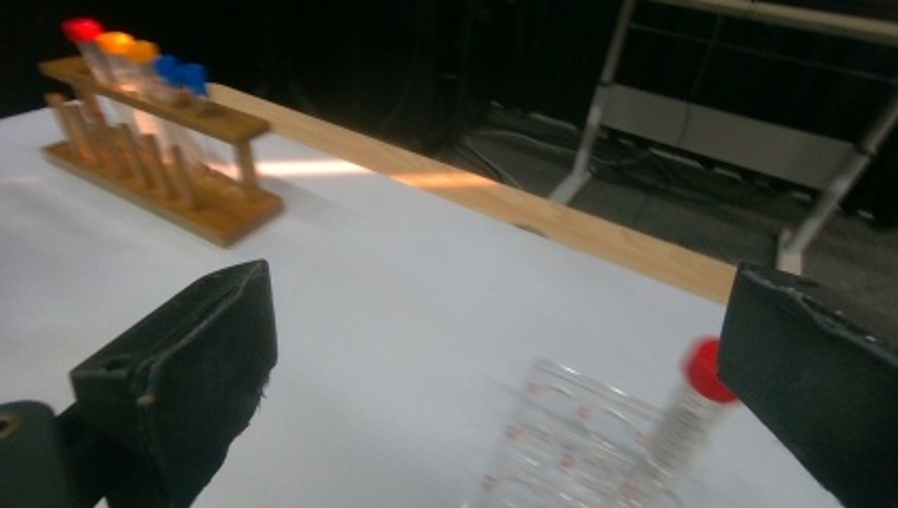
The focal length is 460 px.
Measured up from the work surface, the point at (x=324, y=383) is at 0.000 metres.
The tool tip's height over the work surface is 0.166 metres.
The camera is 0.238 metres above the work surface.
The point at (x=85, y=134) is 0.037 metres above the work surface.
